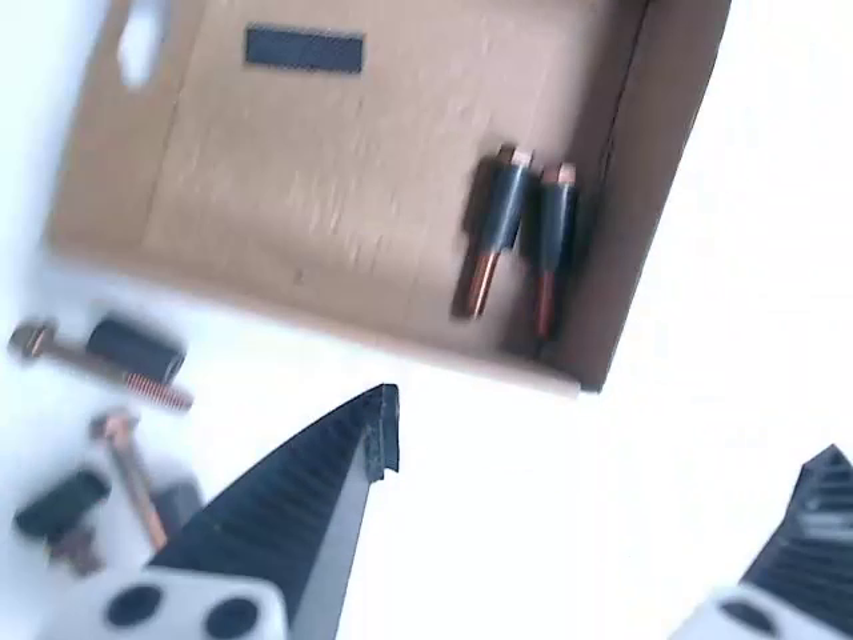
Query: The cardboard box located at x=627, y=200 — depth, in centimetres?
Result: ~23.5 centimetres.
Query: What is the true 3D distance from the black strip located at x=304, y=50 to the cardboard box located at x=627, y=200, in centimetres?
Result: ~14.7 centimetres.
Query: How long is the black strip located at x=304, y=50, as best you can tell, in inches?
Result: ~1.9 inches.
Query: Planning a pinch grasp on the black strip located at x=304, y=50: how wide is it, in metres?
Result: ~0.017 metres.
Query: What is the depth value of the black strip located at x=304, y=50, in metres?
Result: ~0.252 metres.
